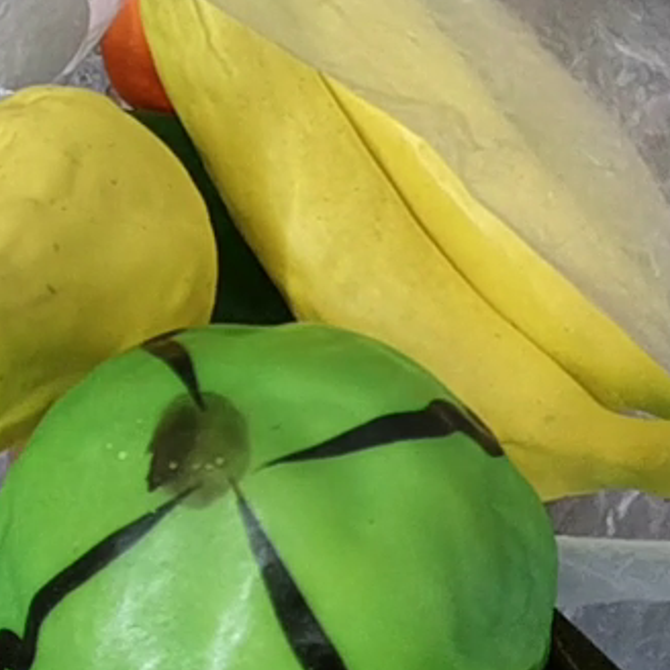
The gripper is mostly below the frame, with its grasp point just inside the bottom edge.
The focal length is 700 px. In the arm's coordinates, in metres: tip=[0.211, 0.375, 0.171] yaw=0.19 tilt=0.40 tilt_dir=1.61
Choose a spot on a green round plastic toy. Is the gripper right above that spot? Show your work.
Green round plastic toy: at (268, 558)
Where the gripper would land: (237, 411)
Error right in the picture ~ -0.001 m
Error up in the picture ~ 0.030 m (measured parallel to the ground, though from here the point appears below the landing spot)
Picture right, in the arm's axes = (cos(yaw), sin(yaw)) = (cos(0.19), sin(0.19)) = (0.982, 0.189)
Picture up, in the arm's axes = (-sin(yaw), cos(yaw)) = (-0.189, 0.982)
Move = error right * picture right + error up * picture up = -0.001 * (0.982, 0.189) + 0.030 * (-0.189, 0.982) = (-0.007, 0.029) m
New position = tip + move = (0.211, 0.375) + (-0.007, 0.029) = (0.204, 0.404) m
Distance to move = sqrt((-0.007)**2 + 0.029**2) = 0.030 m
Lined up (within 0.02 m)? 0.030 >= 0.02, so no
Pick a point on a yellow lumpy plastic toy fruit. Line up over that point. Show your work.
Yellow lumpy plastic toy fruit: at (37, 237)
Where the gripper would land: (237, 411)
Error right in the picture ~ -0.032 m
Error up in the picture ~ 0.059 m
Picture right, in the arm's axes = (cos(yaw), sin(yaw)) = (cos(0.19), sin(0.19)) = (0.982, 0.189)
Picture up, in the arm's axes = (-sin(yaw), cos(yaw)) = (-0.189, 0.982)
Move = error right * picture right + error up * picture up = -0.032 * (0.982, 0.189) + 0.059 * (-0.189, 0.982) = (-0.043, 0.052) m
New position = tip + move = (0.211, 0.375) + (-0.043, 0.052) = (0.168, 0.427) m
Distance to move = sqrt((-0.043)**2 + 0.052**2) = 0.067 m
Lined up before moving (within 0.02 m)? 0.067 >= 0.02, so no
